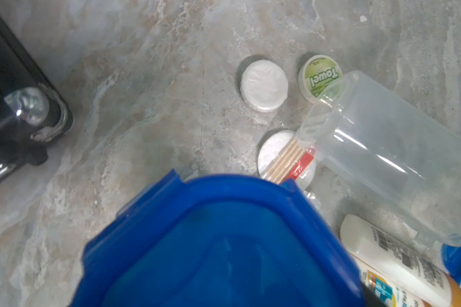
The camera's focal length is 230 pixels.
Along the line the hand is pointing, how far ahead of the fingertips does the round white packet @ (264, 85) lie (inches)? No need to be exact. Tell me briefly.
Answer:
To be level with the round white packet @ (264, 85), the gripper must still advance 6 in.
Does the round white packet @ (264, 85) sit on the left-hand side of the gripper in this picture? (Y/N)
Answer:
N.
